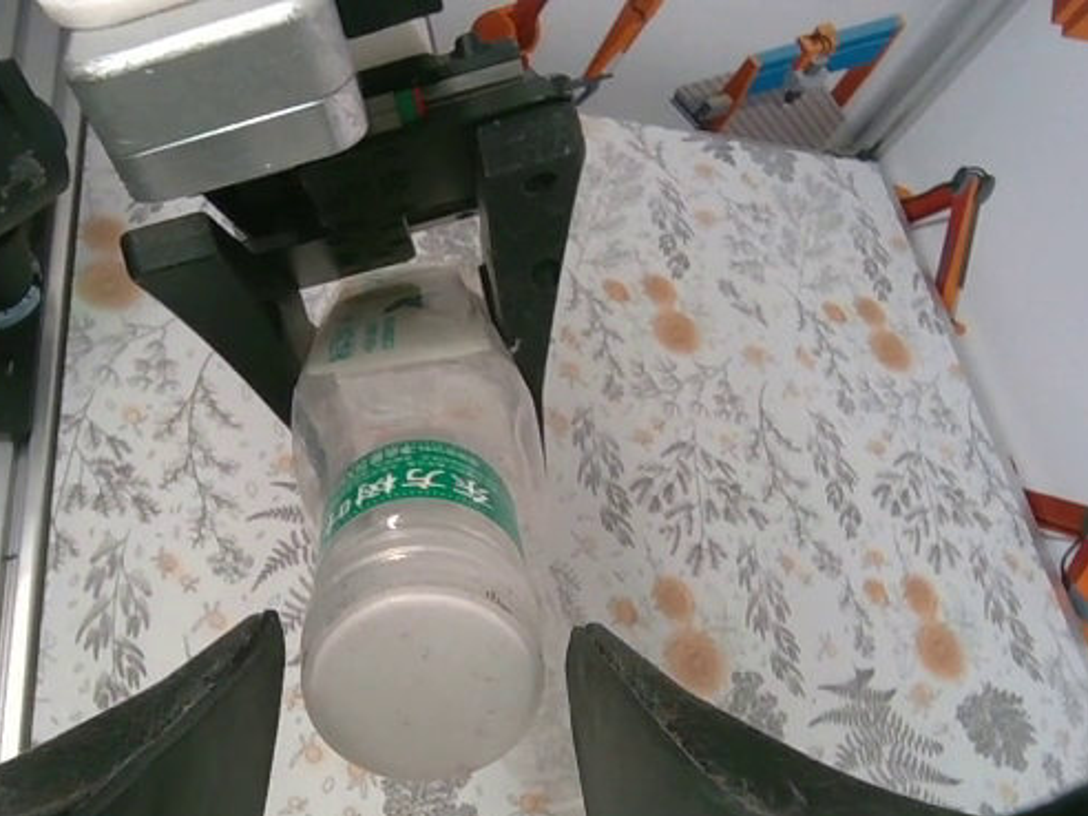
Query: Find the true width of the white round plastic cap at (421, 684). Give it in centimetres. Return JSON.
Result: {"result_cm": 3.8}
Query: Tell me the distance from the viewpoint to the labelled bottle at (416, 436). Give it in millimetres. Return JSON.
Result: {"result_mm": 185}
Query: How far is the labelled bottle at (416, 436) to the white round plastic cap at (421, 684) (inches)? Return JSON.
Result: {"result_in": 2.6}
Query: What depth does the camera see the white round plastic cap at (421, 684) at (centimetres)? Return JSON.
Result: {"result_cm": 13.7}
